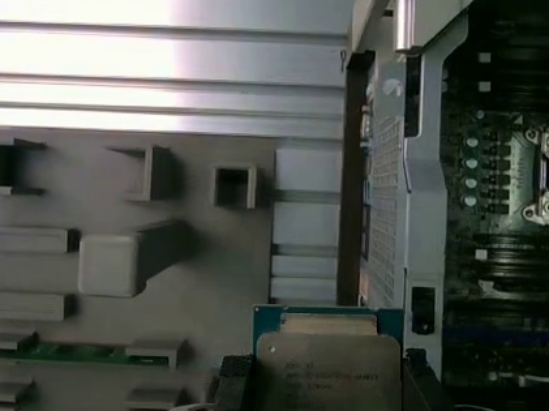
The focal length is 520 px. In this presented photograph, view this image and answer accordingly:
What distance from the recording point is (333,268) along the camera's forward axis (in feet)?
1.273

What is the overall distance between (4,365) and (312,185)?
0.859ft

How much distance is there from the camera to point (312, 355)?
153 millimetres

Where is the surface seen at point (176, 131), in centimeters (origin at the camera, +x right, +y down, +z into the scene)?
(-7.3, -5.6, 39.1)

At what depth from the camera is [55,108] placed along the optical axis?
39.4cm

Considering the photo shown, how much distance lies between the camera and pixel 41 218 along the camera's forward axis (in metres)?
0.389

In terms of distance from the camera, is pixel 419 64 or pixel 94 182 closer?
pixel 419 64

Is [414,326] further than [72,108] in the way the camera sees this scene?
No

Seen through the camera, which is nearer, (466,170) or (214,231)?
(466,170)

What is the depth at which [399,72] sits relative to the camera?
229mm

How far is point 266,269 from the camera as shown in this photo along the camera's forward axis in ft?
1.262

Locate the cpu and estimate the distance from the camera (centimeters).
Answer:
(329, 394), 15.3 centimeters

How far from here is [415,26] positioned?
0.708ft

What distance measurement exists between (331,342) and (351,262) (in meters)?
0.221

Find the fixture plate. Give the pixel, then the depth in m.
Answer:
(115, 261), 0.245 m

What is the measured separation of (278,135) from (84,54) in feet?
0.526

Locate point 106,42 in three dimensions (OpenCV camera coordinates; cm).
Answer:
(-12.8, -12.4, 39.1)

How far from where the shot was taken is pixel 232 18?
38.6 centimetres

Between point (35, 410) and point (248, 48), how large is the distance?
0.309 metres
